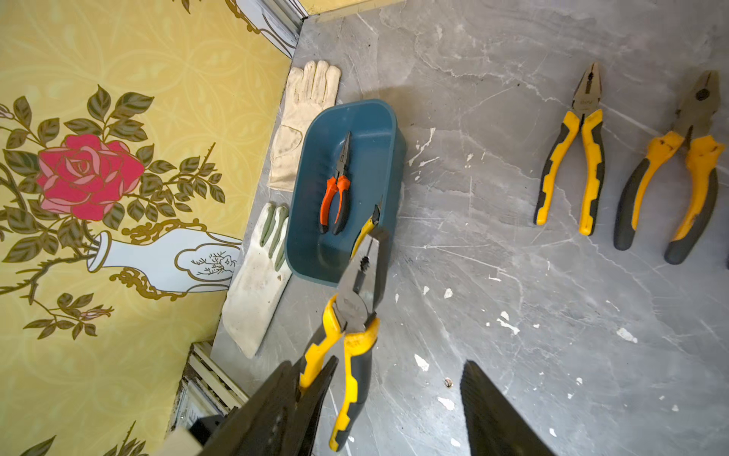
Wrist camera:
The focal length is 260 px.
[request] Looking at this photo, which direction (right or left) should the gripper shift to avoid the yellow-handled pliers seen at x=583, y=117?
[reply] Left
[request] Seen in this image, does the gripper lie left or right of the orange-handled pliers seen at x=338, y=184?
[reply] Right
[request] fingertips past the yellow-handled pliers seen at x=583, y=117 after moving the gripper 500 mm forward?
[reply] Yes
[request] Toward the orange-handled pliers seen at x=338, y=184: does the yellow-handled pliers seen at x=583, y=117 go closer to the camera or farther from the camera?
[reply] Farther
